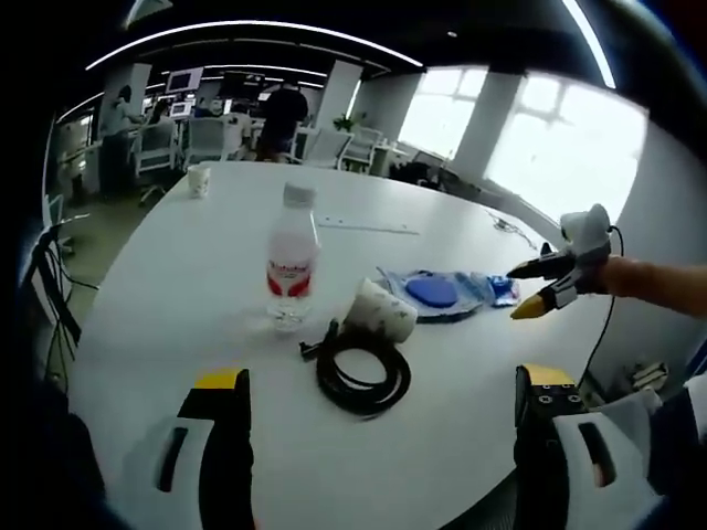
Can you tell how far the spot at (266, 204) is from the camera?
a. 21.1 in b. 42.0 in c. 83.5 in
a. 21.1 in
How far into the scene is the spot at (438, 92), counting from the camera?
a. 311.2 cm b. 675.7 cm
a. 311.2 cm
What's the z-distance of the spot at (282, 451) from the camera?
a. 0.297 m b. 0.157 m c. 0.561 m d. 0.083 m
b. 0.157 m
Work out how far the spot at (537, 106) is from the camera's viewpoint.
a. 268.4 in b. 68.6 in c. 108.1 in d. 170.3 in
b. 68.6 in
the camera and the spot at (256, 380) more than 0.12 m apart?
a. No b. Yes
b. Yes
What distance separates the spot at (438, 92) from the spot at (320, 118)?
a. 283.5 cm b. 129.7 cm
a. 283.5 cm
